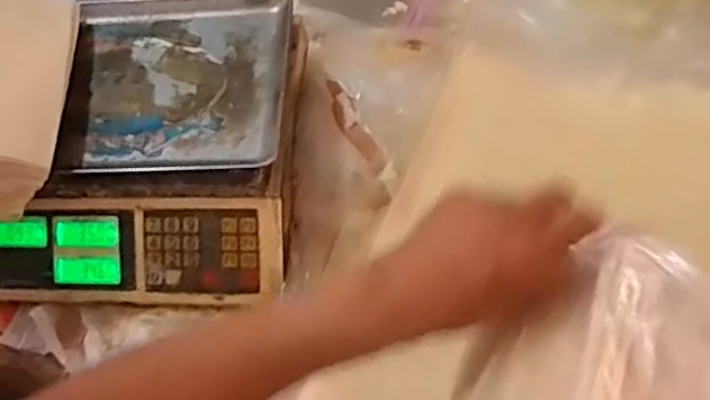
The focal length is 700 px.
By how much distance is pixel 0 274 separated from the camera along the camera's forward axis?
0.65 metres

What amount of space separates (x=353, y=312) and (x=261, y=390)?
6.5 centimetres

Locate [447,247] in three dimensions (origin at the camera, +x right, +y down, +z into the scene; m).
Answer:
(0.046, 0.024, 0.361)

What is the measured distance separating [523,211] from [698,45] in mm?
477

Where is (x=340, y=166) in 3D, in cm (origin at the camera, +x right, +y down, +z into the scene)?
(-1.6, -3.5, 72.0)

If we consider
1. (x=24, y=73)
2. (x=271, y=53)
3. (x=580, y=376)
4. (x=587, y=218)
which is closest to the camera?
(x=580, y=376)

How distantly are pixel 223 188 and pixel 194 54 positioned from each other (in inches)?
6.44

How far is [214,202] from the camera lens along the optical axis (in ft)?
2.03

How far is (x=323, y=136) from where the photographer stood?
739 mm

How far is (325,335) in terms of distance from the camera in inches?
14.67

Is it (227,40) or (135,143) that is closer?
(135,143)

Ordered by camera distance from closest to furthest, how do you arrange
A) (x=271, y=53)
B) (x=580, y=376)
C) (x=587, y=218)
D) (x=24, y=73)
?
(x=580, y=376)
(x=587, y=218)
(x=24, y=73)
(x=271, y=53)

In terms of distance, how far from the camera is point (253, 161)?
61.3 cm

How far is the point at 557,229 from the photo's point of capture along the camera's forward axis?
1.179ft

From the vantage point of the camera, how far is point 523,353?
1.165 ft

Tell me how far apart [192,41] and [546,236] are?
48.0 centimetres

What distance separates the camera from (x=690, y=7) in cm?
79.7

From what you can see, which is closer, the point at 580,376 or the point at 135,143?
the point at 580,376

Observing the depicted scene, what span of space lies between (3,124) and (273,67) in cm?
24.7

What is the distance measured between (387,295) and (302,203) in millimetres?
323

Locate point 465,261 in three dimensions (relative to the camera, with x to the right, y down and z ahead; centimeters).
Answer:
(5.5, 3.1, 35.8)

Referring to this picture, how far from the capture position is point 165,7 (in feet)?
2.48
